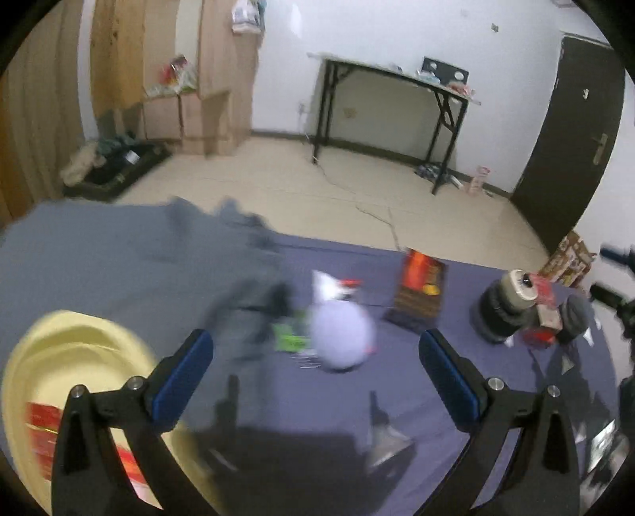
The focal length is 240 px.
Along the viewing direction, how far away is the surface at (267, 192) (millimeters)? Approx. 1169 mm
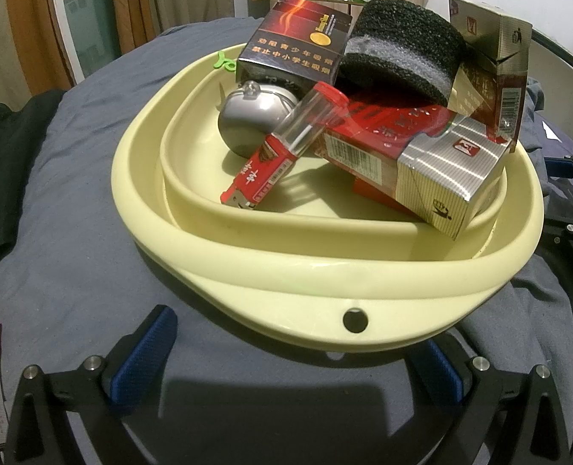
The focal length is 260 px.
Along the viewing direction, how far away is the surface at (251, 55) (millimeters)? Approx. 124 mm
